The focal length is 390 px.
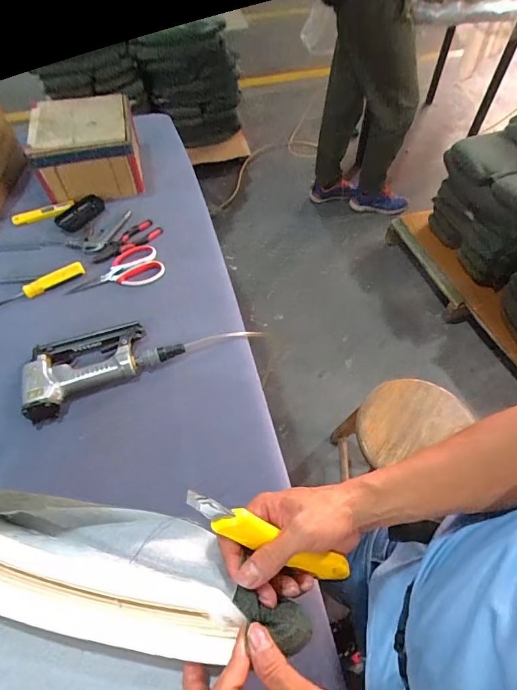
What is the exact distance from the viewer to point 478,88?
2.033m

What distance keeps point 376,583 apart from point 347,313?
1.315 m

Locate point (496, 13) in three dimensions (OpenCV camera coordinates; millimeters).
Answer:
(832, -1158, 1358)

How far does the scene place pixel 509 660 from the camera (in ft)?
0.778

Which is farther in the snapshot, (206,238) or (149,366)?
(206,238)

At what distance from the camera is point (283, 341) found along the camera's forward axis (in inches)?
60.84

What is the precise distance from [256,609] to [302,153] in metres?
2.515

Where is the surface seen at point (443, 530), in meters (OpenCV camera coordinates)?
(0.181, 0.181, 0.380)

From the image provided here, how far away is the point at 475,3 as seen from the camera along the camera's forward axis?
127.4cm

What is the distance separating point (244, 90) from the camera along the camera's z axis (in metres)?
2.245

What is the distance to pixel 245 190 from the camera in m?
2.166

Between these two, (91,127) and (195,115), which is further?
(195,115)

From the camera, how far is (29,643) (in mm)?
306

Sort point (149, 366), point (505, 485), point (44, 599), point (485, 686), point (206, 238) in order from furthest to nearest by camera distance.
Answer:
point (206, 238), point (149, 366), point (505, 485), point (44, 599), point (485, 686)

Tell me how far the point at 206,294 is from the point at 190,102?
1.669 m

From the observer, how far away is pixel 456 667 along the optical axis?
27.6 centimetres

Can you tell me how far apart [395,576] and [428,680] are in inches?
4.45

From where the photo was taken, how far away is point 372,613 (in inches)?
16.47

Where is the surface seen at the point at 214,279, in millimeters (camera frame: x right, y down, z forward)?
(-92, -137, 818)

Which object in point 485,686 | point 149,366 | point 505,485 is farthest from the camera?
point 149,366

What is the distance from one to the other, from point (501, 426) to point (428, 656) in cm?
19.4

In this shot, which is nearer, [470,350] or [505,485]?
[505,485]

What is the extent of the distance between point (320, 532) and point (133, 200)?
2.594ft
